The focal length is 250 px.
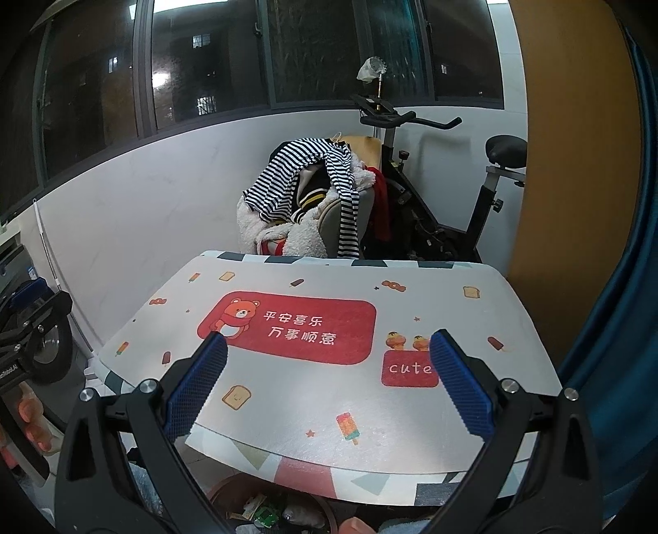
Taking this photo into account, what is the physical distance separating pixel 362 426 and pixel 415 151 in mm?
1461

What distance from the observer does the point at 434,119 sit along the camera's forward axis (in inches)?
45.31

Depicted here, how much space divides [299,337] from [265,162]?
3.499ft

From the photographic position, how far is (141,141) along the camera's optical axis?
0.904 meters

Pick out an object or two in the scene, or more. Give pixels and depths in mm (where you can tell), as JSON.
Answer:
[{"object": "table", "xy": [411, 415], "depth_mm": 303}, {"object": "brown trash bin", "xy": [224, 499]}]

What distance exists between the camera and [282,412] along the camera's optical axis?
331 mm

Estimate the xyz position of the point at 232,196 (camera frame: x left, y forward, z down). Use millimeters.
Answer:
(507, 1221, -346)

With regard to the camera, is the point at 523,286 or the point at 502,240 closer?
the point at 523,286

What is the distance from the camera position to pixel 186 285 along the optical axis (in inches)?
26.38

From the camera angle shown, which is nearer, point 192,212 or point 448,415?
point 448,415

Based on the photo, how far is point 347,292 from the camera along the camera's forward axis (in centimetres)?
59.1

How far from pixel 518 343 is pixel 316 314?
16.84 inches

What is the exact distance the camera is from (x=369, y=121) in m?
0.976

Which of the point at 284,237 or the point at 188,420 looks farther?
the point at 284,237

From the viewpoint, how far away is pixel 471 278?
576mm

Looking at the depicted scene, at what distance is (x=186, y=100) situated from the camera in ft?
3.300

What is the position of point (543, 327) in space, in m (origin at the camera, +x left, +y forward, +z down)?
(-0.588, 0.495, 0.177)

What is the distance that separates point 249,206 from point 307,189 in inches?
12.75
